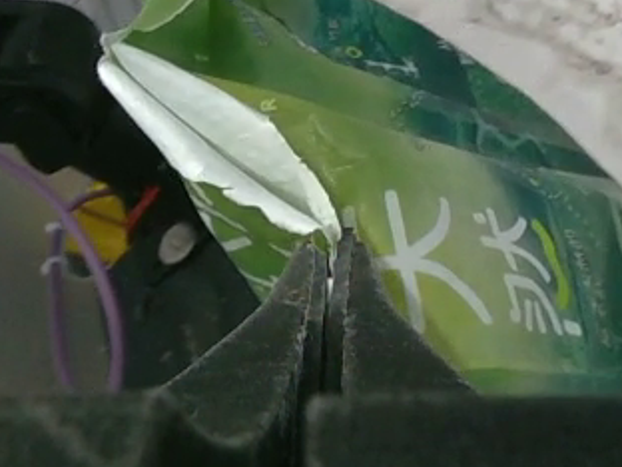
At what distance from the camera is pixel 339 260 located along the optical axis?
5.28 inches

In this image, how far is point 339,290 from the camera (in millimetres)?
118

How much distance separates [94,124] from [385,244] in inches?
14.62

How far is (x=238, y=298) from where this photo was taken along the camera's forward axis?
0.463 meters

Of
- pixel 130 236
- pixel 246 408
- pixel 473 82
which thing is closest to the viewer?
pixel 246 408

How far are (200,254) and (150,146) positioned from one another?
88mm

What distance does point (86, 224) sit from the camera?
587 millimetres

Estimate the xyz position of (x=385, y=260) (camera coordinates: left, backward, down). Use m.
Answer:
(-0.015, -0.154, 0.005)

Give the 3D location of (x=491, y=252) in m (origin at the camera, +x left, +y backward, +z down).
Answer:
(-0.041, -0.178, 0.004)

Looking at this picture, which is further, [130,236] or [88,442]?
[130,236]

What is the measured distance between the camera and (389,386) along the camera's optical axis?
0.083m

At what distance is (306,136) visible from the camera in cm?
15.7

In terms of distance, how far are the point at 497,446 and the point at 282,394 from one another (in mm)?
50

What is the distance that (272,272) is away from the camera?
163mm

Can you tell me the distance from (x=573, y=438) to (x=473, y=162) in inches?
6.58

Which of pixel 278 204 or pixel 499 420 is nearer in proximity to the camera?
pixel 499 420

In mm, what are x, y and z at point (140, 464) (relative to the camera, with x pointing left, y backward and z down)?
(8, -37, 10)

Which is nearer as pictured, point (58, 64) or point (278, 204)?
point (278, 204)

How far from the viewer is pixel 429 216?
6.66 inches

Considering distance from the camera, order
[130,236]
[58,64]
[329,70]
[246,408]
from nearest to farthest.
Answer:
1. [246,408]
2. [329,70]
3. [58,64]
4. [130,236]

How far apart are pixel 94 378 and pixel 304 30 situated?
386 millimetres

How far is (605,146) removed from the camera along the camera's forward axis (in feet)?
1.130
